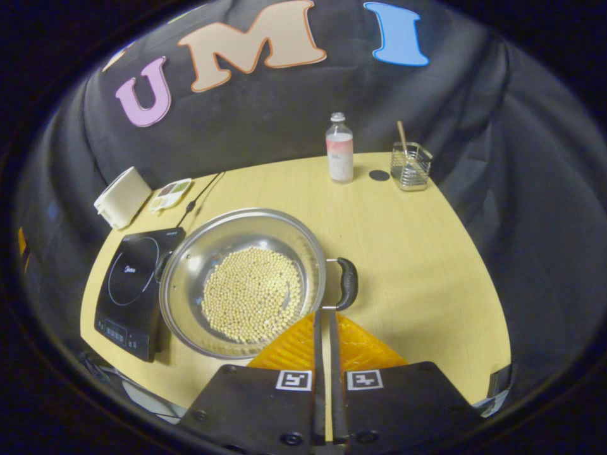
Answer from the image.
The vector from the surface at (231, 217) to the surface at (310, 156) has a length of 42.2 centimetres.
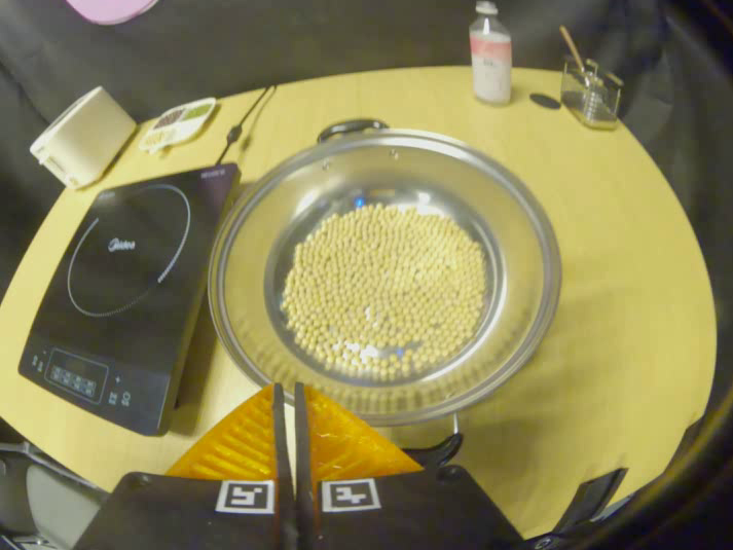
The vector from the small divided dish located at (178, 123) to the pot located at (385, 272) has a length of 56.2 centimetres.
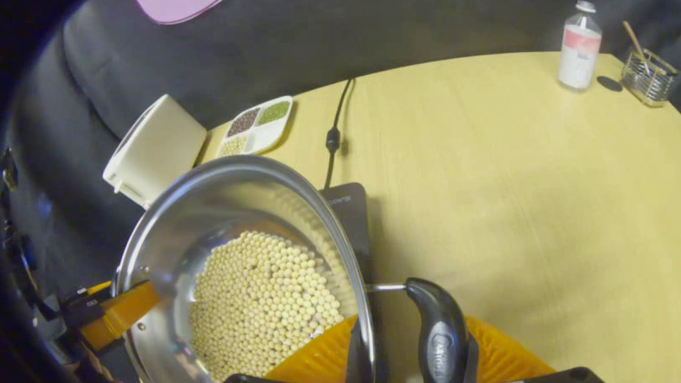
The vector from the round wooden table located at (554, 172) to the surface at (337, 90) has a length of 34.9 centimetres.
